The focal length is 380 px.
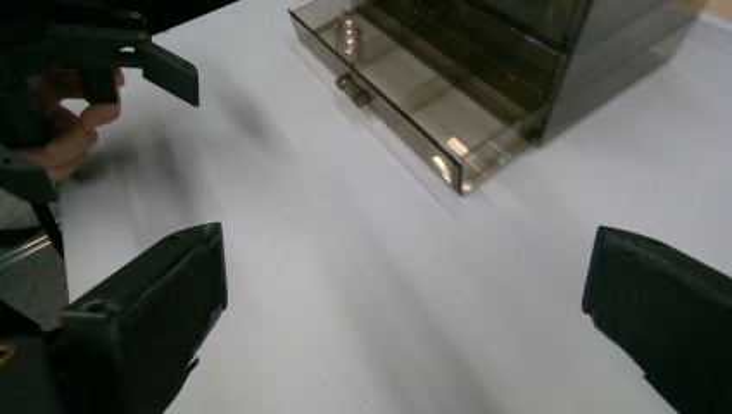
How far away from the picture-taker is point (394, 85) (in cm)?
30.2

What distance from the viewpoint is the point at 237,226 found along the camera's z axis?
252 millimetres

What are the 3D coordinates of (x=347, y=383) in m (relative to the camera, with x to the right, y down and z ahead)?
(-0.009, 0.089, 0.188)

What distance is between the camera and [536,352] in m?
0.181

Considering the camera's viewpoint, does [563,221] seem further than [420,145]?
No

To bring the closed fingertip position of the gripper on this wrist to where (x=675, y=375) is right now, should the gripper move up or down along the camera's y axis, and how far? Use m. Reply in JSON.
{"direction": "down", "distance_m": 0.023}

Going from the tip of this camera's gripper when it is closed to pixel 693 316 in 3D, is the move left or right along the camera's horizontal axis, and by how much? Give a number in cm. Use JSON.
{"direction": "right", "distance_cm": 4.5}

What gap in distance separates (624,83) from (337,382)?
0.869ft

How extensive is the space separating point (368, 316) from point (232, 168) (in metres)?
0.156

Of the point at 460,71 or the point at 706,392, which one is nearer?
the point at 706,392

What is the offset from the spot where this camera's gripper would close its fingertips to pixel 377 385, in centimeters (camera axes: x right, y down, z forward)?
(-0.3, 8.2, 7.3)

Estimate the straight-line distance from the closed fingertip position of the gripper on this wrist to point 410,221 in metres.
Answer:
0.122

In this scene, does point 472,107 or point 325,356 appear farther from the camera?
point 472,107

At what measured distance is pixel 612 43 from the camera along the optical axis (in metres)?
0.204

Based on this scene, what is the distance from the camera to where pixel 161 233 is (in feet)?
0.847

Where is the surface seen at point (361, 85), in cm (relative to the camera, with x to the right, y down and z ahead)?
(-0.3, -8.9, 27.6)

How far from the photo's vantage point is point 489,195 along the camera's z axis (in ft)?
0.767

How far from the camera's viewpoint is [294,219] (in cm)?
24.8

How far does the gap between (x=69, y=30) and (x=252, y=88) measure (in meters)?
0.134

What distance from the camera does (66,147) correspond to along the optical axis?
249mm

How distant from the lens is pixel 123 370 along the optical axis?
0.054 metres

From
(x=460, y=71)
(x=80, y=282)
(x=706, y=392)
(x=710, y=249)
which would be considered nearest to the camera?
(x=706, y=392)

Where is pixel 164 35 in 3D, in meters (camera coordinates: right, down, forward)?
(-0.211, -0.181, 0.393)

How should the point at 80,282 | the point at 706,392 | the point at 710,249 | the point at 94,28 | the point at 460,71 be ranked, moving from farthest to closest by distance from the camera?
1. the point at 460,71
2. the point at 80,282
3. the point at 94,28
4. the point at 710,249
5. the point at 706,392

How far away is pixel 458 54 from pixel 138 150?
0.274 meters

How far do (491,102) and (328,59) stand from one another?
0.442 feet
